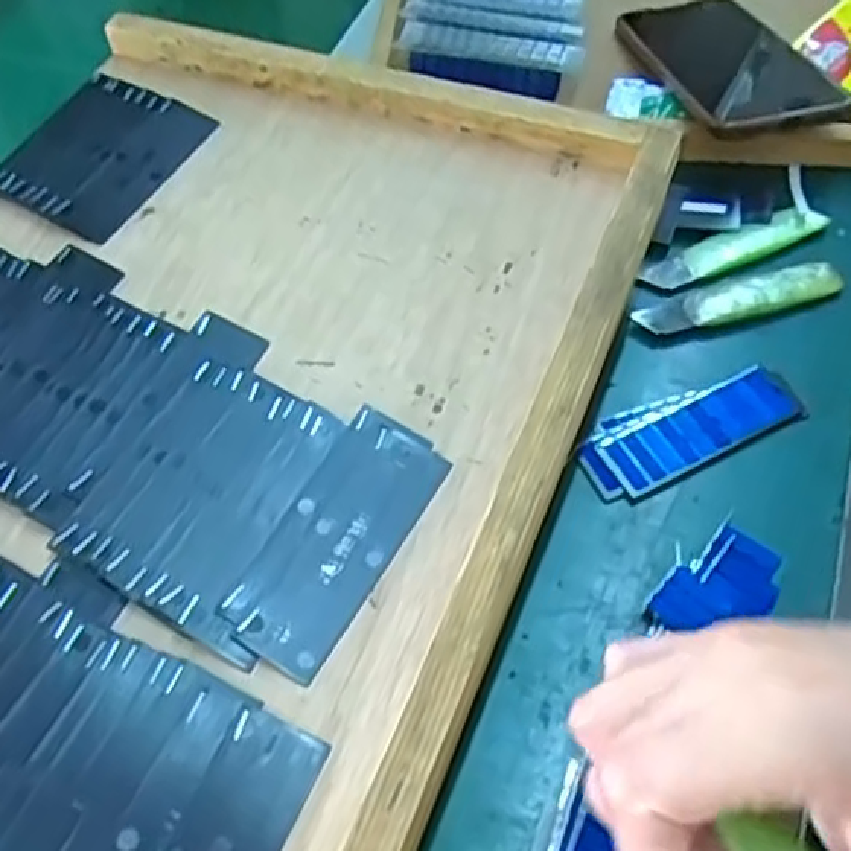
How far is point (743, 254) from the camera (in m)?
0.476
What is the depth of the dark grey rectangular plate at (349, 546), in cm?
32.6
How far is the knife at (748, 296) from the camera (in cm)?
46.1
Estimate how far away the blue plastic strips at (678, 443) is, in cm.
42.3
